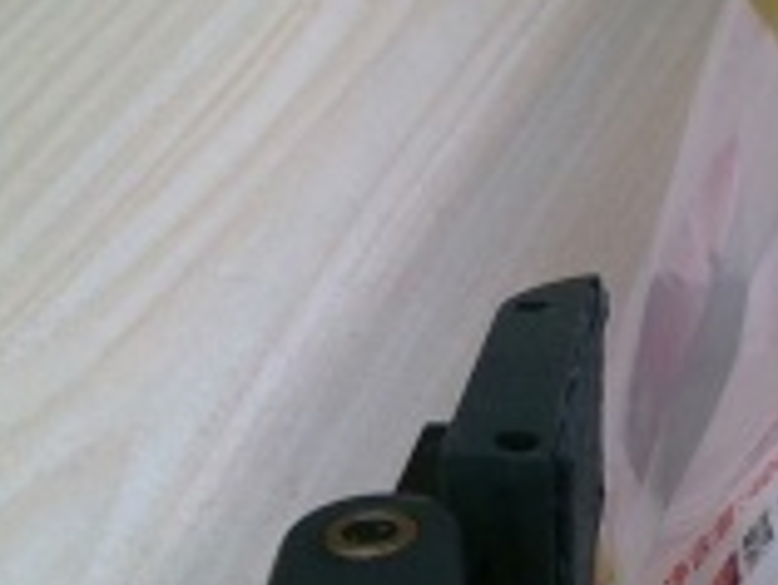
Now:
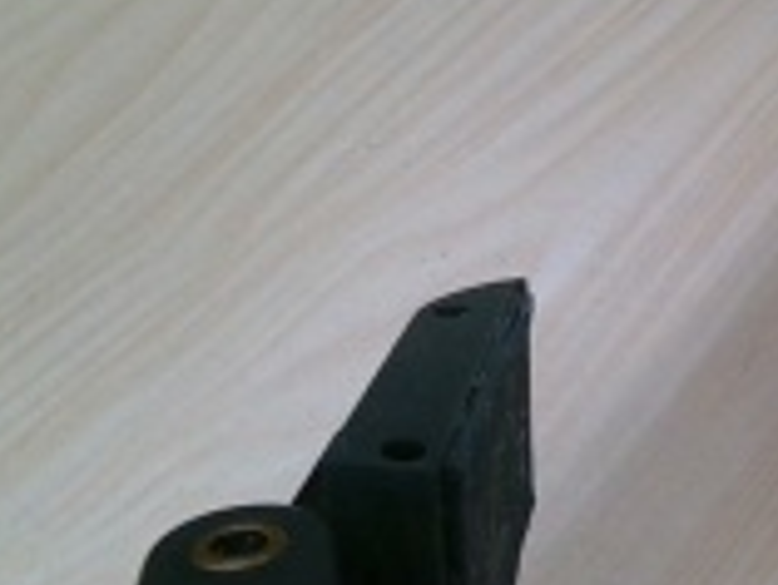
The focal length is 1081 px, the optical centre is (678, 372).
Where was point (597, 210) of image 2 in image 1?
[195, 370]
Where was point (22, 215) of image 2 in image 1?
out of view
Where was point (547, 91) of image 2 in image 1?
[120, 215]
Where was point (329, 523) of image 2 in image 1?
on the gripper
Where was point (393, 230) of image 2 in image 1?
out of view
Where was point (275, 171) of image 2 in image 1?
out of view
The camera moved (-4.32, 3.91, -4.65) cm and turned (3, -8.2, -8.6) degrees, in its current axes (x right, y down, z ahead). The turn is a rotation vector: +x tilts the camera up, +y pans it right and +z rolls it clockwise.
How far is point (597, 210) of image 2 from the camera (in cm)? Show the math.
In image 1: (195, 370)
Lens distortion: small
Corrected for the turn = (195, 370) rotated by (-3, 8.2, 8.6) degrees = (371, 368)
Shift in x = 371 − 597 = -226 px
Pixels from centre = 371 − 678 = -307 px
Depth = (focal length × move right − pixels from centre × move ahead) ÷ shift = (1081 × (-4.32) − (-307) × (-4.65)) ÷ (-226) = (-4669.92 − 1427.55) ÷ (-226) = -6097.47 ÷ (-226) = 27.0 cm
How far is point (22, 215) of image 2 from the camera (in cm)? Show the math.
In image 1: out of view, so can't triangulate
Depth ≈ 25.4 cm
